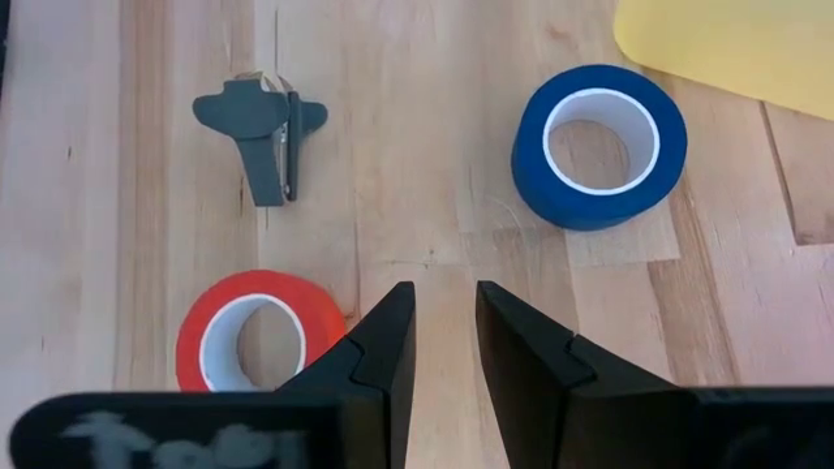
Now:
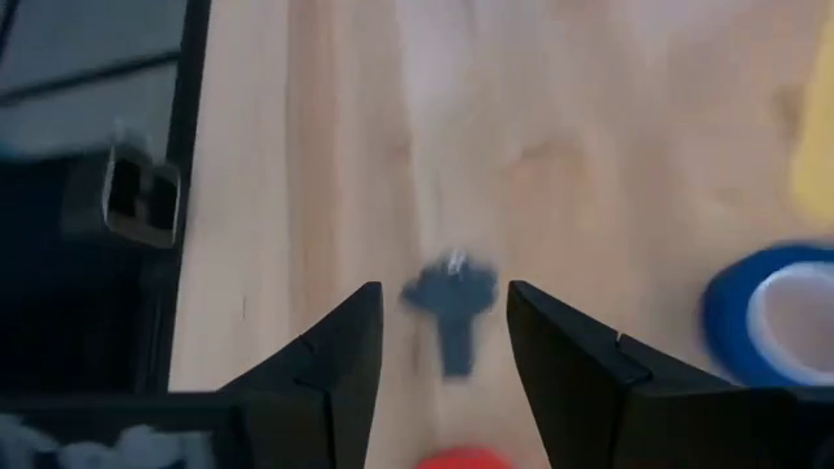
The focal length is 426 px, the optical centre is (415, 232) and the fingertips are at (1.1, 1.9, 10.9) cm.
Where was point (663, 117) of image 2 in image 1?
out of view
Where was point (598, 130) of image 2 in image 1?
out of view
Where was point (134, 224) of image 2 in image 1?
out of view
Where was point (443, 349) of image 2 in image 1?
[250, 175]
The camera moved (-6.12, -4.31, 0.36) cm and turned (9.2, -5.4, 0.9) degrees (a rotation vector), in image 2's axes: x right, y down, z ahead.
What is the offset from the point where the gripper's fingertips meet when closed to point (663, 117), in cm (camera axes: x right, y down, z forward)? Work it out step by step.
Same point in image 1: out of view, so can't triangulate
Estimated depth: about 21.1 cm
Right of the camera: about 12.5 cm
Down from the camera: about -5.7 cm
Offset = (right, down, depth) - fingertips = (12.5, -5.7, 21.1) - (1.1, 1.9, 10.9) = (11.4, -7.6, 10.2) cm
Between the fingers? no
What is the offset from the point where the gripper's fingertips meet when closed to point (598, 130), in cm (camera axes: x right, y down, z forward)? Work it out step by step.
Same point in image 1: out of view, so can't triangulate
Estimated depth: about 21.7 cm
Right of the camera = (x - centre x) * depth / focal length = (598 - 415) * 21.7 / 426 = 9.3 cm
Down from the camera = (y - centre y) * depth / focal length = (130 - 232) * 21.7 / 426 = -5.2 cm
Offset = (right, down, depth) - fingertips = (9.3, -5.2, 21.7) - (1.1, 1.9, 10.9) = (8.2, -7.1, 10.8) cm
Between the fingers? no
